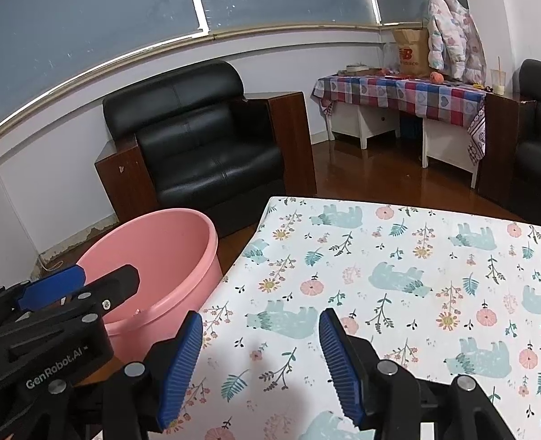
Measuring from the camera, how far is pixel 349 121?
75.24 inches

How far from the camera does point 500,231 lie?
0.260 m

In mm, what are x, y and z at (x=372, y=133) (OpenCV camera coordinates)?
(759, -654, 1903)

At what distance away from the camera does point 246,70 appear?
5.462 ft

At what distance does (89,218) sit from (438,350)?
1.905 m

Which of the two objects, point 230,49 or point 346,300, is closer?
point 346,300

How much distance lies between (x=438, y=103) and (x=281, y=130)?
0.879 meters

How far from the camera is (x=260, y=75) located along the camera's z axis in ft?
5.673

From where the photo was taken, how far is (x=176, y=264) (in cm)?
43.1

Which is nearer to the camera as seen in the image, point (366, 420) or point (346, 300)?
point (366, 420)

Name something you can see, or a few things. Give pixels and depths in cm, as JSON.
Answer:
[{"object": "table", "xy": [421, 300], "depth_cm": 22.6}]

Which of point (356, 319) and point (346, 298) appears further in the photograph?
point (346, 298)

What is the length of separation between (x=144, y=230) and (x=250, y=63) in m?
1.653

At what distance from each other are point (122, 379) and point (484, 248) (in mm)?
354

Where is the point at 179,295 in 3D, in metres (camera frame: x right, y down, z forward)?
(-0.085, 0.070, 0.243)

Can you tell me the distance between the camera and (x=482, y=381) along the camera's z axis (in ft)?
0.463

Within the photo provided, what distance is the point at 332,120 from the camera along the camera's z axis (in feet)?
6.829

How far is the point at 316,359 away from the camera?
0.663 feet
